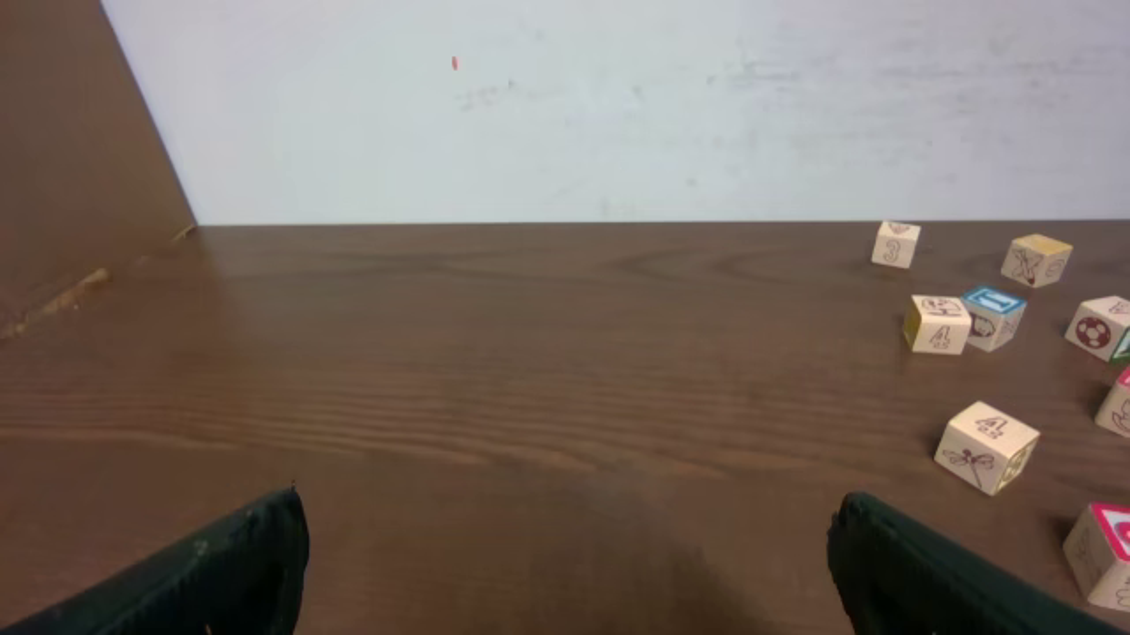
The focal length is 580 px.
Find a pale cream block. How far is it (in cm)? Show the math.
Position in the image: (896, 240)
Edge pixels: (891, 266), (899, 223)
Size in the image = √((899 − 891)² + (266 − 223)²) = 44 px
Physical size ≈ 3.7 cm
Depth = focal length × physical size / size in the image = 580 × 3.7 / 44 = 48.8 cm
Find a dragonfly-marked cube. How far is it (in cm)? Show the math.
Position in the image: (986, 443)
Edge pixels: (968, 482), (1002, 414)
Size in the image = √((1002 − 968)² + (482 − 414)²) = 76 px
Physical size ≈ 3.9 cm
Depth = focal length × physical size / size in the image = 580 × 3.9 / 76 = 29.8 cm
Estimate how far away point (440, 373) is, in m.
0.408
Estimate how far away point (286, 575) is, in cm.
9.0
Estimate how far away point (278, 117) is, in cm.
59.9
